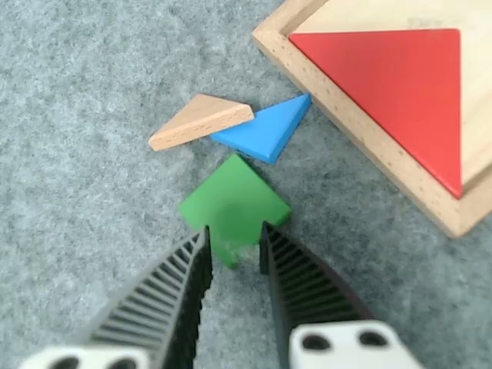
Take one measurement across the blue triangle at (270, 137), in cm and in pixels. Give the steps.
Physical span: about 2.0 cm
Opposite edges: (257, 111), (279, 155)
Span in pixels = sqrt((279 - 257)^2 + (155 - 111)^2) = 49 px
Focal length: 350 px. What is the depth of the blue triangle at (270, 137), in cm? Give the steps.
Distance from the camera = focal length * physical span / span in pixels = 350 * 2.0 / 49 = 14.3 cm
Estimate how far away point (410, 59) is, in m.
0.132
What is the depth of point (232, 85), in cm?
15.2
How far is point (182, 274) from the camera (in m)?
0.103
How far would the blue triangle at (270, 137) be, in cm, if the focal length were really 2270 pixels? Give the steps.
Distance from the camera = focal length * physical span / span in pixels = 2270 * 2.0 / 49 = 92.7 cm
